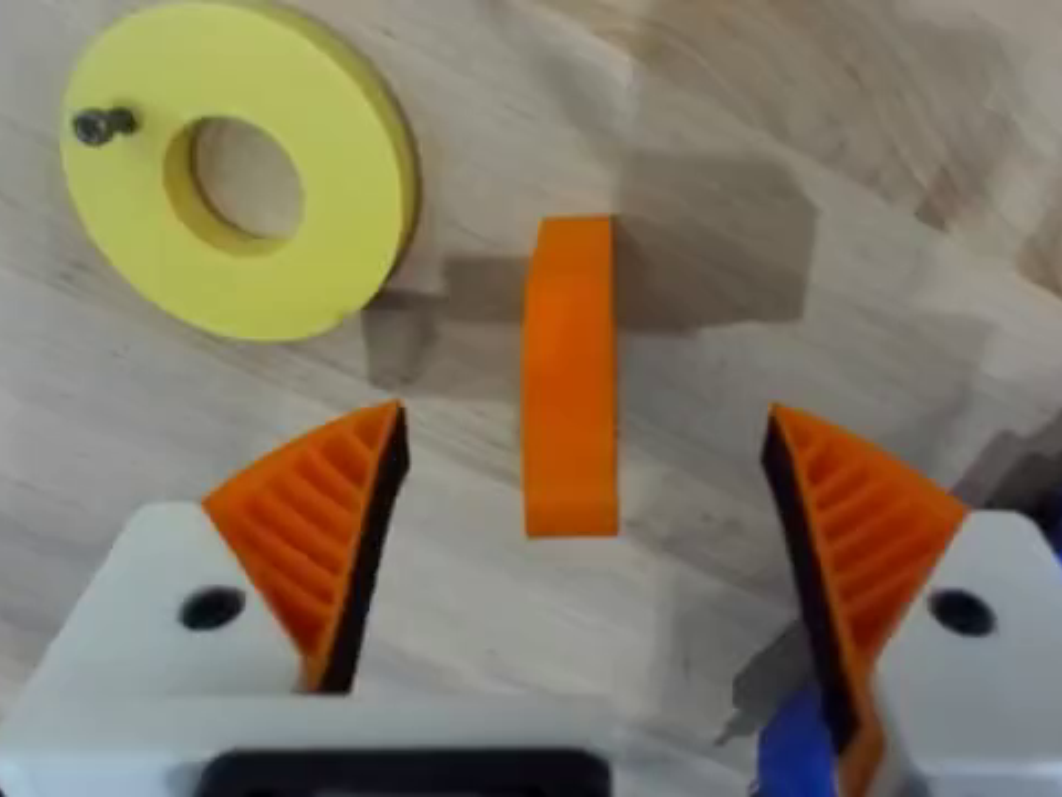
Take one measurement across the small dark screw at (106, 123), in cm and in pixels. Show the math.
Real size ≈ 1.5 cm
Edge pixels: (74, 132), (134, 117)
Size in the image = √((134 - 74)² + (132 - 117)²) = 62 px
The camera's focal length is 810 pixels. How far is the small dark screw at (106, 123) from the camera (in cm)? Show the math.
Distance = focal length · real size / size in the image = 810 · 1.5 / 62 = 19.6 cm
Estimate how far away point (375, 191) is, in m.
0.208
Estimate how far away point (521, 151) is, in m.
0.218
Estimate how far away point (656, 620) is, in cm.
30.5
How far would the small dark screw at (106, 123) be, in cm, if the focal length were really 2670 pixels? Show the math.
Distance = focal length · real size / size in the image = 2670 · 1.5 / 62 = 64.6 cm
